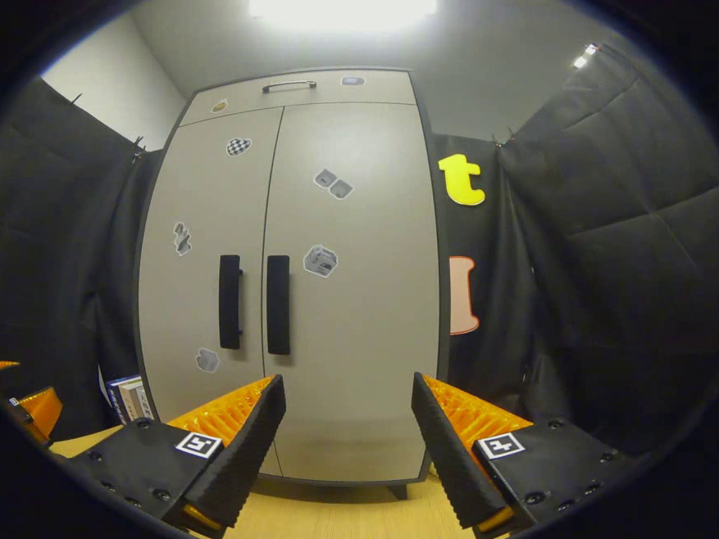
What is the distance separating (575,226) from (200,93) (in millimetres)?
1019

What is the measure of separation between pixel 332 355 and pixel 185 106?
690mm

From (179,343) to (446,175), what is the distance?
44.92 inches

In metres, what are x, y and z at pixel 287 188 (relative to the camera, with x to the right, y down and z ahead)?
(-0.109, -0.140, 0.375)

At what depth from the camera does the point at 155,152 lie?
2.862 feet

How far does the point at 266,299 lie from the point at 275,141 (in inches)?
12.03

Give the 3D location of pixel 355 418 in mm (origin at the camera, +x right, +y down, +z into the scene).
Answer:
(-4, 244, 326)

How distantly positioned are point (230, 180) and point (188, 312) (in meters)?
0.254

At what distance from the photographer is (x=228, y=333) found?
32.1cm

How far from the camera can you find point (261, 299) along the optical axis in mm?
352

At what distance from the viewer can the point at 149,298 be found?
348mm

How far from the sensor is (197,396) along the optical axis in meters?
0.330

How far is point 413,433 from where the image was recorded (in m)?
0.321

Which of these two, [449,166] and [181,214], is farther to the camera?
[449,166]

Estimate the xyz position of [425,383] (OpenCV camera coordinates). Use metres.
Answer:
(0.037, 0.073, 0.133)

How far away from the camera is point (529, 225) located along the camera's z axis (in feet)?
2.307

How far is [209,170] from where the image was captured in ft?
1.253

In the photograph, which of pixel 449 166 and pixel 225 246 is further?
pixel 449 166

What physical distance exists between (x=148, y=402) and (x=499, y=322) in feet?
3.595

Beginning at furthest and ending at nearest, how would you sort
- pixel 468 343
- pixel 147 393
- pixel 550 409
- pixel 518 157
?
pixel 468 343
pixel 518 157
pixel 550 409
pixel 147 393

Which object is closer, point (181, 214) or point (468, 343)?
point (181, 214)

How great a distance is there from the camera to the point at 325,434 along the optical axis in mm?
323

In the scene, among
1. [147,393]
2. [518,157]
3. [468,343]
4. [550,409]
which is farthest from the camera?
[468,343]
